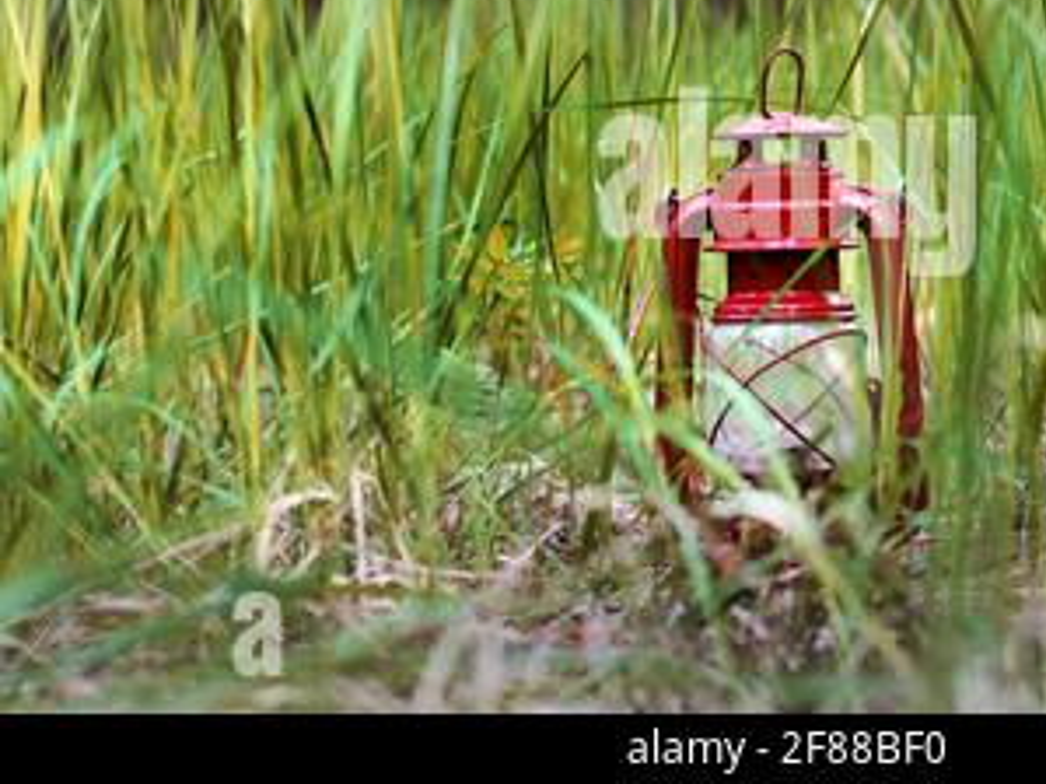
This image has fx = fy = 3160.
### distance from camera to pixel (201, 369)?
Approx. 1890 millimetres.

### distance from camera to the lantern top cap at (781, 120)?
Approx. 1745 millimetres.

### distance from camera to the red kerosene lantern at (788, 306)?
Approx. 1738 millimetres.

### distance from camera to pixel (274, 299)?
Approx. 1832 millimetres.

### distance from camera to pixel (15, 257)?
Approx. 1868 millimetres.

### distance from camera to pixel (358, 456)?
Approx. 1806 millimetres.

